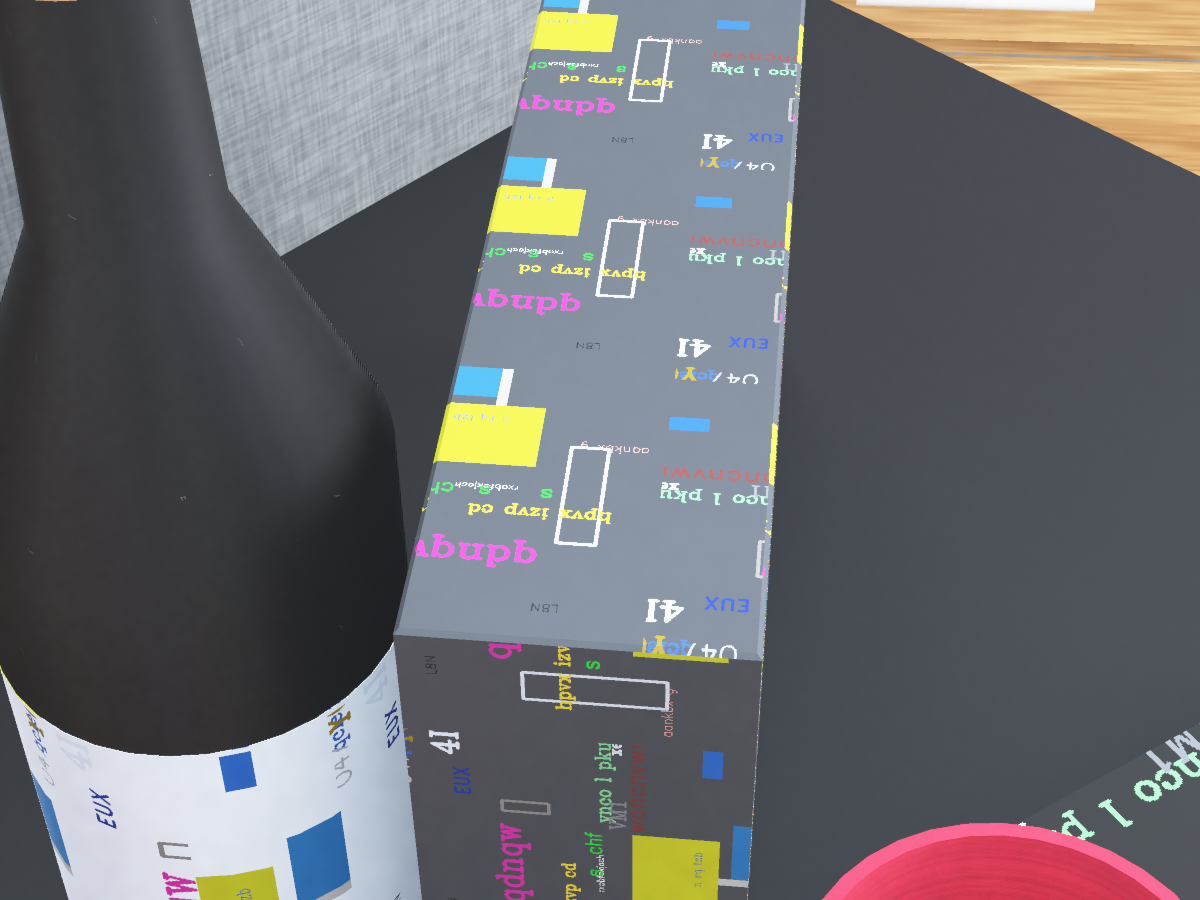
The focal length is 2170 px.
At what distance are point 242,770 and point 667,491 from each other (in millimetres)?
93

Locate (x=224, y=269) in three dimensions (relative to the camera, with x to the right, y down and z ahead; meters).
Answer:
(-0.058, -0.028, 0.336)

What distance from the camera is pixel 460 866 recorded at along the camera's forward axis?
14.30 inches

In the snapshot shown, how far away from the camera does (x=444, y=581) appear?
33.2 cm

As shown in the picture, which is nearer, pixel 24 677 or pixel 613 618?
pixel 613 618

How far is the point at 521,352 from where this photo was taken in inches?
14.64

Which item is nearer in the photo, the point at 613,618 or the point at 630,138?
the point at 613,618

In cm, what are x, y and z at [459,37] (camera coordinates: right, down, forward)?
(-4.7, -13.9, 73.0)

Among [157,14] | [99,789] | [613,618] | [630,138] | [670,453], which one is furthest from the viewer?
[630,138]

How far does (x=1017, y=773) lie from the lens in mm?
556

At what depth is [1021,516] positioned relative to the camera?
0.625 metres

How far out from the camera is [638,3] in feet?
1.492

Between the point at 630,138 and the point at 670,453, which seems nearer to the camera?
the point at 670,453

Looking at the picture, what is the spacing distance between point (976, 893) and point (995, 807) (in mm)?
120

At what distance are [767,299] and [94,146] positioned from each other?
0.125 m

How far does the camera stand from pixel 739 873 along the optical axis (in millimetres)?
357

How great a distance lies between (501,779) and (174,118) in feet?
0.378

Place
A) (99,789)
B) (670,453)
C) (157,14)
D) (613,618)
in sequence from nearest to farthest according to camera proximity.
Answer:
(157,14) → (613,618) → (670,453) → (99,789)

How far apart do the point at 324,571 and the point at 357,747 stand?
0.047m

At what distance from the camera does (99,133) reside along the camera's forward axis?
311 millimetres

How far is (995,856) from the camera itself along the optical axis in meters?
0.425

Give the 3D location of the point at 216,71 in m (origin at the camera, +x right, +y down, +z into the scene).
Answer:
(-0.116, -0.115, 0.657)

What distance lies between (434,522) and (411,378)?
13.14 inches
